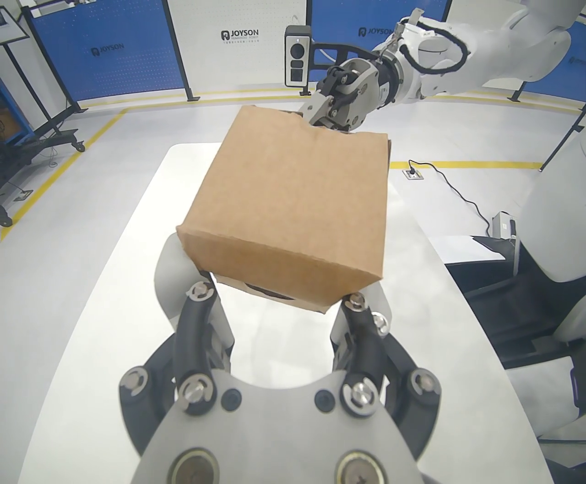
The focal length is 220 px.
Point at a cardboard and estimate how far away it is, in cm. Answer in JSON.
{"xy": [285, 219], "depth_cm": 9.1}
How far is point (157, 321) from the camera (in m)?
0.31
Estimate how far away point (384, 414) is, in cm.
5.7
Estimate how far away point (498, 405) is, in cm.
24.5
